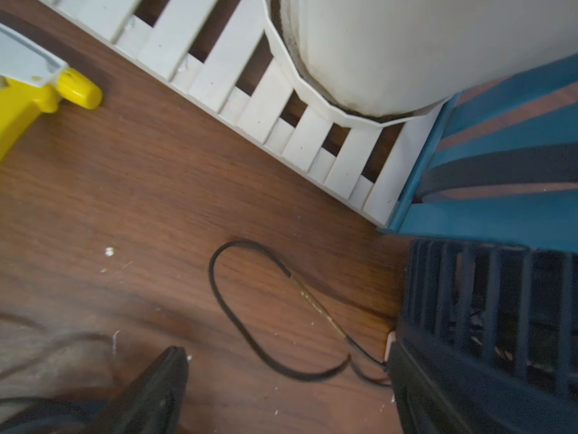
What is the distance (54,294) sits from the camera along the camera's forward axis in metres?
0.141

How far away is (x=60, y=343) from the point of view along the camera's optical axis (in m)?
0.141

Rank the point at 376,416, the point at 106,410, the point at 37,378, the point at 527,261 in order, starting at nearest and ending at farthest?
the point at 106,410 < the point at 527,261 < the point at 37,378 < the point at 376,416

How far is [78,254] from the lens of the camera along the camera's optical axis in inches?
5.66

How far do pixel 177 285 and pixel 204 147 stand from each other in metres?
0.087

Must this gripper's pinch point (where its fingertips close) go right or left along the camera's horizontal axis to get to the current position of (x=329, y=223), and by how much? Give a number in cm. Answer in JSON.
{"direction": "right", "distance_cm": 3.2}

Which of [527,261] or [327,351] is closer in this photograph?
[527,261]

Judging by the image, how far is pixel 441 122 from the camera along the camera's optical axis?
0.559 feet

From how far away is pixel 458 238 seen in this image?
0.126 m

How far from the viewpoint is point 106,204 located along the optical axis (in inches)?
5.81

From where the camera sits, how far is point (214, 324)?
0.161m

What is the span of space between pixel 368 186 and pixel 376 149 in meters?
0.027

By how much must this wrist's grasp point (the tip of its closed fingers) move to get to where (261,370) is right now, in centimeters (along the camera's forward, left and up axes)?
(7.2, 1.7, -4.8)

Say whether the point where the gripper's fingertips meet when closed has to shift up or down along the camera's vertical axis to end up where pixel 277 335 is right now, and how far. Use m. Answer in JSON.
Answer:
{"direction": "down", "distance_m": 0.026}

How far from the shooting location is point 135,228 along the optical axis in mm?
151

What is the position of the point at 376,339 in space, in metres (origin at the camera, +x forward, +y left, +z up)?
(0.185, -0.066, -0.086)

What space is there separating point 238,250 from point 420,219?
117mm

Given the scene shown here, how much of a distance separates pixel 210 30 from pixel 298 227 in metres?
0.134

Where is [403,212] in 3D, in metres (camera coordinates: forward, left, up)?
(0.165, -0.076, 0.003)

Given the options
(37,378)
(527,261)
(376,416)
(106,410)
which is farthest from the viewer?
(376,416)

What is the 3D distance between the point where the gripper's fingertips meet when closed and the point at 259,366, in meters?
0.087

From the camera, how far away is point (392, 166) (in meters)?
0.171

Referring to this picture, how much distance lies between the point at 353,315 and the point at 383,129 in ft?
0.422

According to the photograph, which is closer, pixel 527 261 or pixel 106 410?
pixel 106 410

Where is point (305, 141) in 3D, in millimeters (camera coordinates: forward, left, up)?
(162, -11, 47)

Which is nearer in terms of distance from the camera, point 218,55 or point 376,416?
point 218,55

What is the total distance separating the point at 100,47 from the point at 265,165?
121 mm
